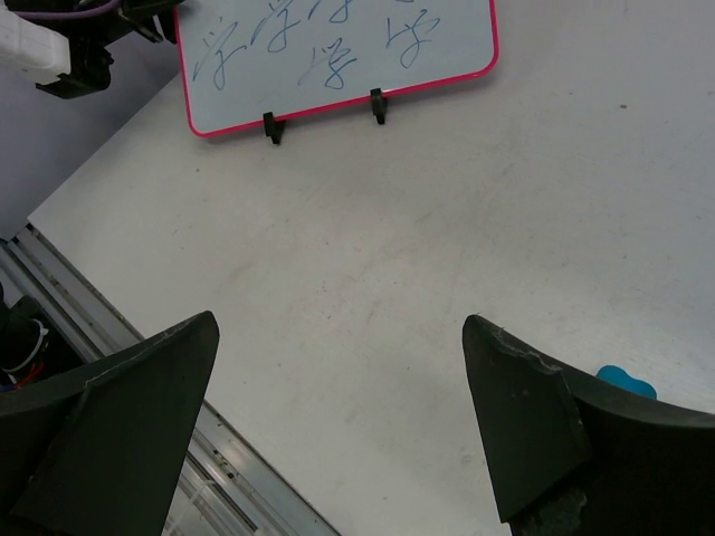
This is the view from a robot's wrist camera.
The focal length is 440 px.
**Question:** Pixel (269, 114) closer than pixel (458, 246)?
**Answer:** No.

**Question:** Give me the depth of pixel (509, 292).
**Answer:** 38.5 cm.

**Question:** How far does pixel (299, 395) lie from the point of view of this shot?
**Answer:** 40.1 cm.

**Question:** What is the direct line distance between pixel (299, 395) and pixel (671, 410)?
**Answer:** 35.7 cm.

